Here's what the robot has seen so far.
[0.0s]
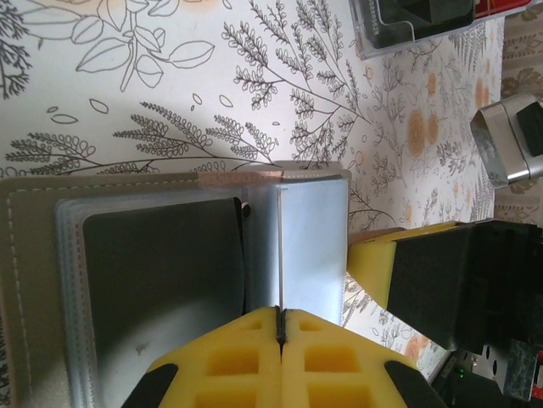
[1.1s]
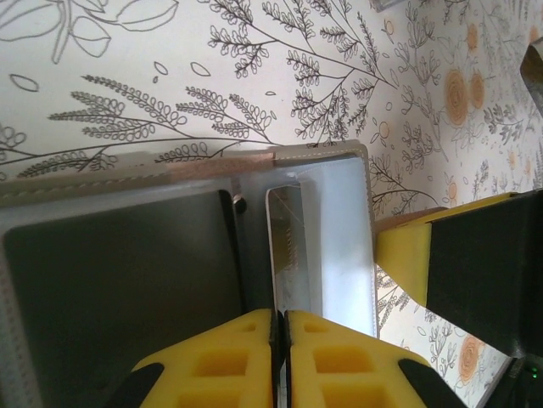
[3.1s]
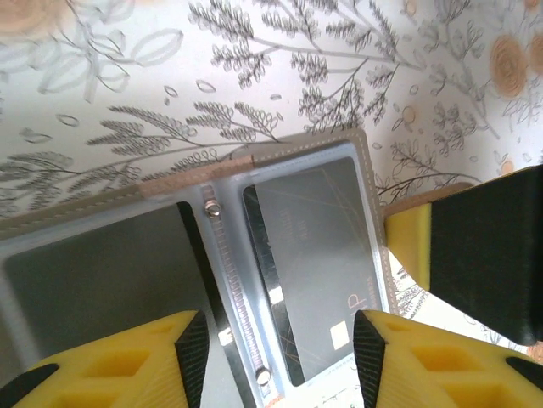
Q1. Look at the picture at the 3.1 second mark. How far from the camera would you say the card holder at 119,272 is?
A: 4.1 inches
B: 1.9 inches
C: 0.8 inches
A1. A

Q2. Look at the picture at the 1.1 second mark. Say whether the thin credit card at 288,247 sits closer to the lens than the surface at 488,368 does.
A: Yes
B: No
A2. A

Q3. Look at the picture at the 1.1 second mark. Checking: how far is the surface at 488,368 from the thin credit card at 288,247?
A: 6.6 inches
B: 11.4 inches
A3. B

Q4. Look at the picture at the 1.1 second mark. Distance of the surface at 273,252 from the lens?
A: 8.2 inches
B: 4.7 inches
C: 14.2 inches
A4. B

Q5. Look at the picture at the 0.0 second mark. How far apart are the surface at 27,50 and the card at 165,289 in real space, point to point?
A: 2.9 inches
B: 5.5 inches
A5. A

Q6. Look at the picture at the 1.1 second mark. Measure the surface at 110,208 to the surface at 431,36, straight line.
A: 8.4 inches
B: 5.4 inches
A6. A

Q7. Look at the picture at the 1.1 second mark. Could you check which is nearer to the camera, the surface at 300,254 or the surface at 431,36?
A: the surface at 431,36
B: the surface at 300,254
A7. B

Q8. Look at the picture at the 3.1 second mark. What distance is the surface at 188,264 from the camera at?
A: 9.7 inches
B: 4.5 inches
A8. B

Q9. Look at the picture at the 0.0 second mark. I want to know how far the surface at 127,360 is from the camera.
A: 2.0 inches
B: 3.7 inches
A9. B

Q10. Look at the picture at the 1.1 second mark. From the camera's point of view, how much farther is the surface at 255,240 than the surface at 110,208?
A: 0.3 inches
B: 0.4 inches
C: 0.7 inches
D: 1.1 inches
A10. D

